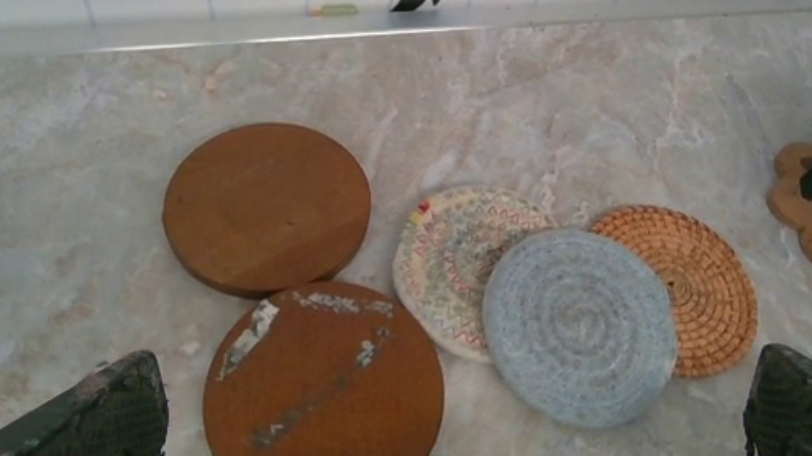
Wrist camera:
Which lateral direction should the end effector move to get clear of the round wooden coaster at x=264, y=215?
a. left b. right
b
Picture the gripper moving 40 cm forward the way it points: would its fingertips end up past the round wooden coaster at x=264, y=215?
a. No b. Yes
b
Hey, the place where the patterned coaster at x=461, y=228 is: how would the round wooden coaster at x=264, y=215 have to move to get there, in the camera's left/right, up/down and forward/back?
a. left: 10.6 cm; down: 0.9 cm; forward: 2.3 cm b. right: 10.6 cm; down: 0.9 cm; forward: 2.3 cm
b
